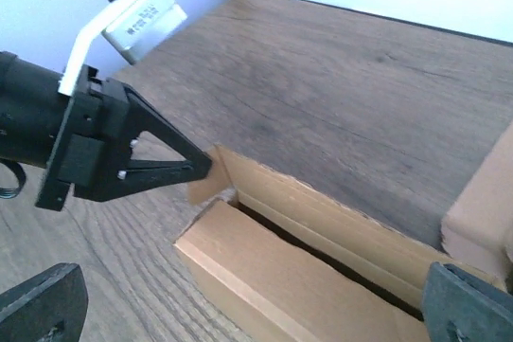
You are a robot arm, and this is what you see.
Operator: Would moving the gripper 20 cm in its pointing direction leave it still before the box at x=326, y=280? Yes or no?
Robot: no
Operator: The box at x=326, y=280, relative to the gripper: left side or right side? Tell me briefly.
Robot: To line up with the box at x=326, y=280, the gripper must shift right.
